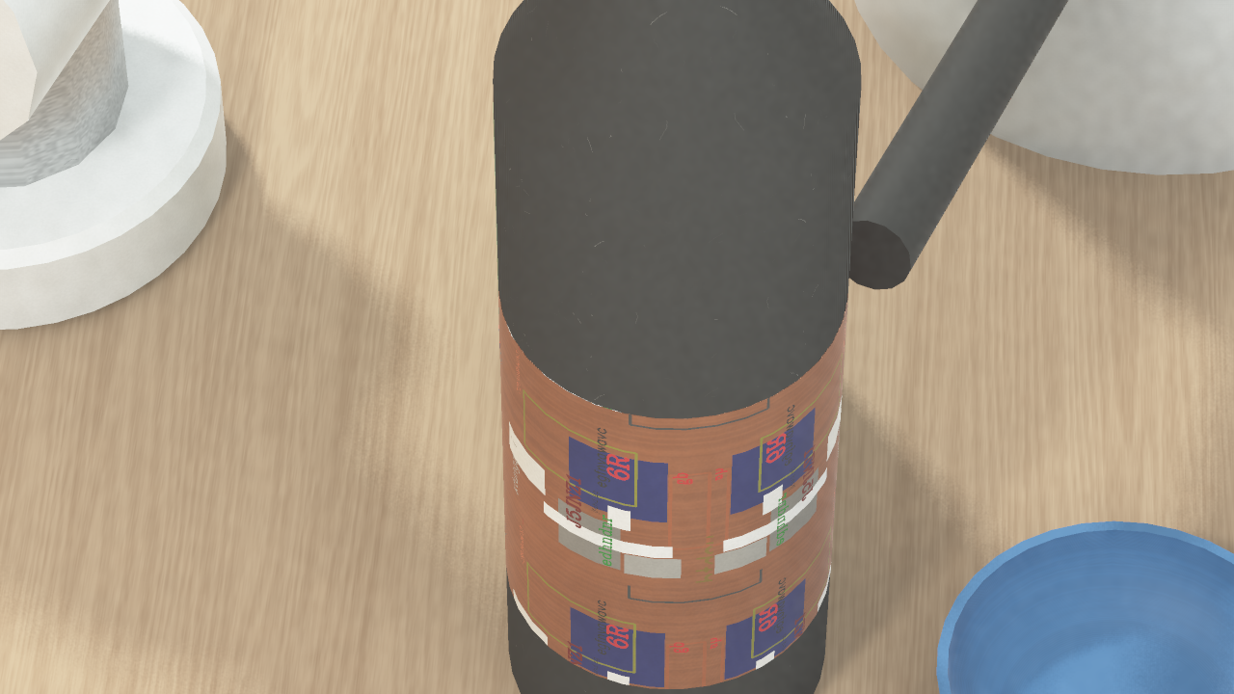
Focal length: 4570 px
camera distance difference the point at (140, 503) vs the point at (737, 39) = 0.25 m
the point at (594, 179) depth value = 1.06 m
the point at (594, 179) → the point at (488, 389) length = 0.27 m
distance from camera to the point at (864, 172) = 1.38 m
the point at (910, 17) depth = 1.38 m
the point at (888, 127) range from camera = 1.39 m
